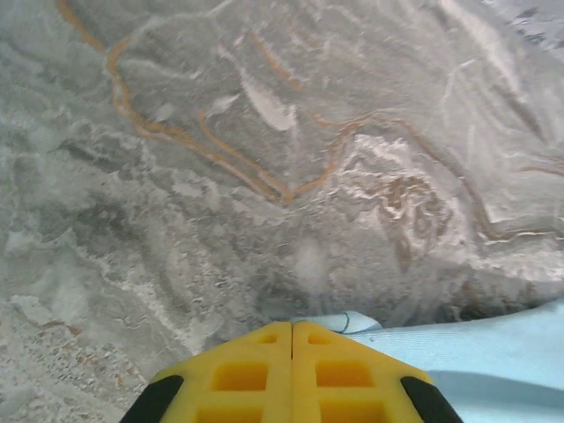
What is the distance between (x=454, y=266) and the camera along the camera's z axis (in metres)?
0.20

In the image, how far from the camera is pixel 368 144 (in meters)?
0.17

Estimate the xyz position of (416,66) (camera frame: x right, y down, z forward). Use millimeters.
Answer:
(70, -79, 186)

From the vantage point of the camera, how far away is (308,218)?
151 millimetres

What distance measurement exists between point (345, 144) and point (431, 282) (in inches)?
3.49

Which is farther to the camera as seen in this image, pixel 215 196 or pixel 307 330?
pixel 215 196

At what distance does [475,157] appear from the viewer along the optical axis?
0.21 meters

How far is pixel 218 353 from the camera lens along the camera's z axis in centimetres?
7.2

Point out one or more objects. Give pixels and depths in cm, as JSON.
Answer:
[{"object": "hem", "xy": [359, 322], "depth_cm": 15.4}]

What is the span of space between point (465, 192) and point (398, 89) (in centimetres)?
7.4

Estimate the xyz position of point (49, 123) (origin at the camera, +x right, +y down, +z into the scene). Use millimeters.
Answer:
(-74, -28, 108)

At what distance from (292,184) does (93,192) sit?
2.93 inches

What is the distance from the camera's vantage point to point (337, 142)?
15.9 cm

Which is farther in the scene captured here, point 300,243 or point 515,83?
point 515,83

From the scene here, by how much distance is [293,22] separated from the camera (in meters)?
0.15

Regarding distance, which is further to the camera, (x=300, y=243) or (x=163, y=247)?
(x=300, y=243)

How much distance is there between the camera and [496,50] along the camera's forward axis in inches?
8.70

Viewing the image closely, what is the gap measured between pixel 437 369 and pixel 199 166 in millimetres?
144
